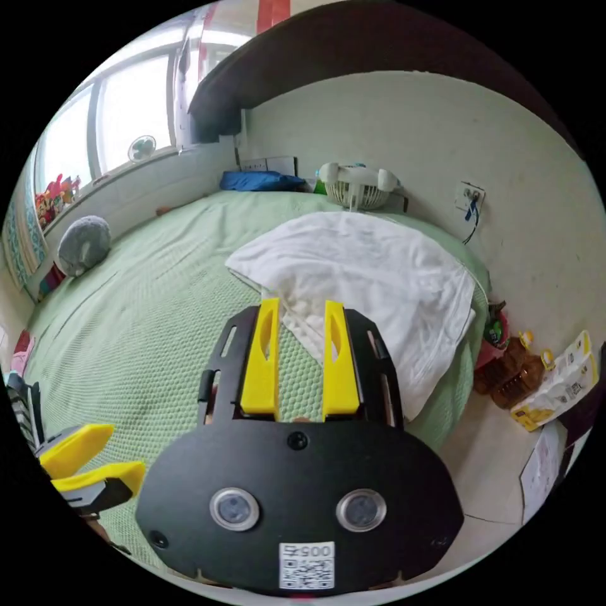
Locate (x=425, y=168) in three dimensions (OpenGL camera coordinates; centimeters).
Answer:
(44.8, 50.5, -43.9)

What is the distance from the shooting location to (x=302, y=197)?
25.42 inches

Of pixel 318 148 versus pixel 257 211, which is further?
pixel 318 148

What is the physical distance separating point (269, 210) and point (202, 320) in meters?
0.473

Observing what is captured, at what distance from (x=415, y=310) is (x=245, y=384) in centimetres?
18.9

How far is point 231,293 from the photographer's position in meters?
0.248

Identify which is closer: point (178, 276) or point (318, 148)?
point (178, 276)

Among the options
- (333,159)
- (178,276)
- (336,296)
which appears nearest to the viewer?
(336,296)

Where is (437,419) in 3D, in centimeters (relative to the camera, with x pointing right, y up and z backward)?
(15.1, -12.9, -14.1)

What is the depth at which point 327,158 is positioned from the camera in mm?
695

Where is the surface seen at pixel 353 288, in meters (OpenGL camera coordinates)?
(0.057, 0.021, -0.201)

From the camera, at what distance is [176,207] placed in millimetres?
959

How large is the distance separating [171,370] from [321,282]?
0.212 metres

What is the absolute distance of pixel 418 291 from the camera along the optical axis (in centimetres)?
20.0

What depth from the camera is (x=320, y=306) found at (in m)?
0.204

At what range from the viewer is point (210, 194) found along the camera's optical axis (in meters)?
1.062

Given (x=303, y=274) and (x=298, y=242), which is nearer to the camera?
(x=303, y=274)

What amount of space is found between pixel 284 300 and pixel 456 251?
1.465 feet

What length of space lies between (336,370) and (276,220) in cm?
48.7

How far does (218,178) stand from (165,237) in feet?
3.325

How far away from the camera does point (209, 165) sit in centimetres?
101.4

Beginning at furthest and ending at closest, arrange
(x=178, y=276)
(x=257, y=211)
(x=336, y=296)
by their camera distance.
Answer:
(x=257, y=211), (x=178, y=276), (x=336, y=296)

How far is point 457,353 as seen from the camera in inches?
7.18
